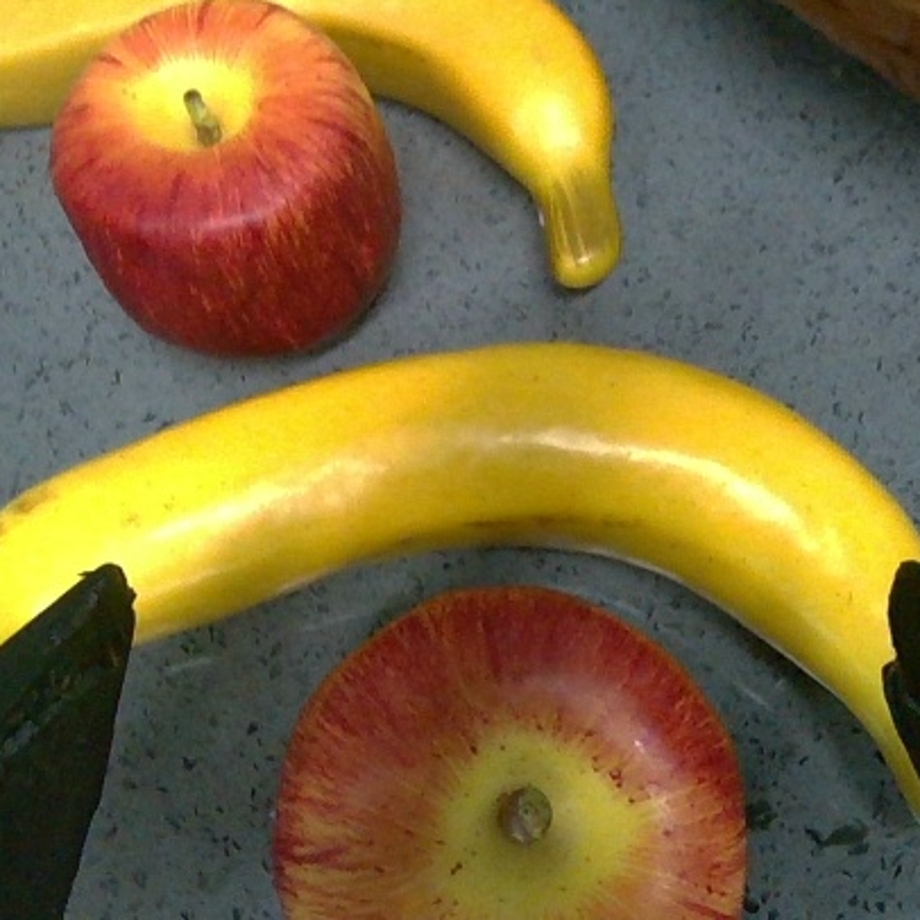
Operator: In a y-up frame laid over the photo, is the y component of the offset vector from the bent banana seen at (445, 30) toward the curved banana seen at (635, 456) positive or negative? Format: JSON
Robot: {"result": "negative"}
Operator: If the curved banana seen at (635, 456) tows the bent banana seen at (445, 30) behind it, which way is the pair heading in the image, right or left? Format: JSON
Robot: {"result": "right"}
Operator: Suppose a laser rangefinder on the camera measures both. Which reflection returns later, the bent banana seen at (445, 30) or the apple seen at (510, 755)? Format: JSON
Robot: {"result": "the bent banana"}
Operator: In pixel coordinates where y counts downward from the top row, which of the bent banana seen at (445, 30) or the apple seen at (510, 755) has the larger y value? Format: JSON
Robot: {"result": "the apple"}
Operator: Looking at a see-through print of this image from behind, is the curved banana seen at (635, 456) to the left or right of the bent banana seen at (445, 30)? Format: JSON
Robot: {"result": "left"}
